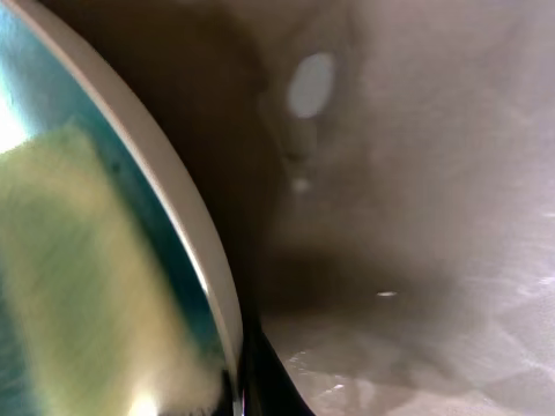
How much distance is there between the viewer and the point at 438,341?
0.080 m

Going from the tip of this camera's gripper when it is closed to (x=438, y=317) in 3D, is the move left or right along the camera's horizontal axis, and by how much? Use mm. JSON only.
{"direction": "right", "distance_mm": 42}

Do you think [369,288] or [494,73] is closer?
[494,73]

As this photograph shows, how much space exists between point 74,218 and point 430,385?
0.083 metres

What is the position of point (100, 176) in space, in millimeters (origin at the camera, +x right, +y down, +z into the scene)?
(-35, -6, 71)

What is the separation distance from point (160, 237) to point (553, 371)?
78 mm

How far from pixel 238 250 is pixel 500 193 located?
53mm

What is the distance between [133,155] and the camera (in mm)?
70

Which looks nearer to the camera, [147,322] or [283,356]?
[147,322]

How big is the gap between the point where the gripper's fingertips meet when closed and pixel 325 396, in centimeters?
2.6

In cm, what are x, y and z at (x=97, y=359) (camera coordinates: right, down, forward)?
(-3.3, 2.8, 6.6)

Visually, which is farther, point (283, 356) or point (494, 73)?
point (283, 356)

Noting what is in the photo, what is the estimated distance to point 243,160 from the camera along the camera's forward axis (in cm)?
7.9

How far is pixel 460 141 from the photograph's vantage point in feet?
0.210

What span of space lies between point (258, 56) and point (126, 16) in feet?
0.101

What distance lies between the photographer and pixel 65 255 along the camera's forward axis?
0.067 m

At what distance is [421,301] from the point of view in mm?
78

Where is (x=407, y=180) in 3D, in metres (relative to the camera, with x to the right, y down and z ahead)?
(0.023, -0.005, 0.069)

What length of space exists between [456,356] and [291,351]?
3.7 centimetres

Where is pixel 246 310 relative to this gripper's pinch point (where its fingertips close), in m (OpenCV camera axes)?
(0.002, -0.008, 0.001)

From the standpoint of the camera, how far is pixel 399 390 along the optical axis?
0.291ft

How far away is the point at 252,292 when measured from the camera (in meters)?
0.092

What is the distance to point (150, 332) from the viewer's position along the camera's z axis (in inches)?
2.73
